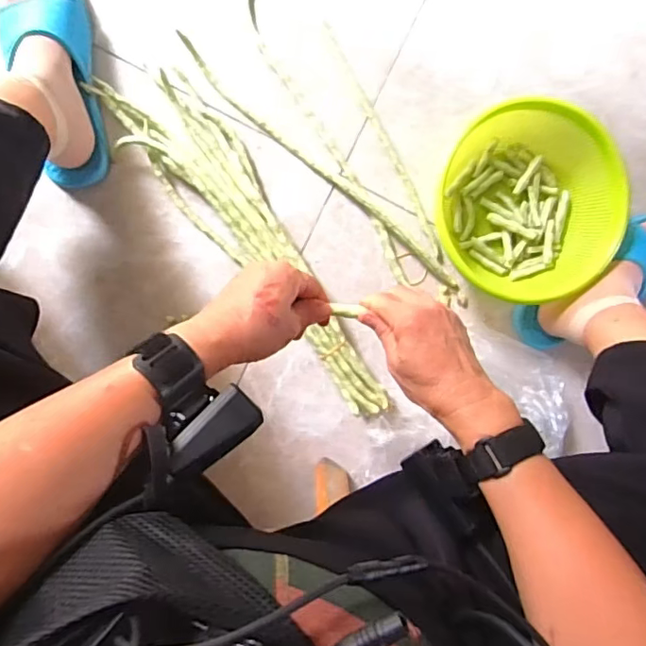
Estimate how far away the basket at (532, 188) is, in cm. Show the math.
Endpoints: (532, 97), (532, 305)
Actual span ~ 26.3 cm
Span in the image = 305 - 97 = 208 px
Focal length ~ 540 px
Distance = focal length * actual span / span in the image = 540 * 26.3 / 208 = 68.3 cm
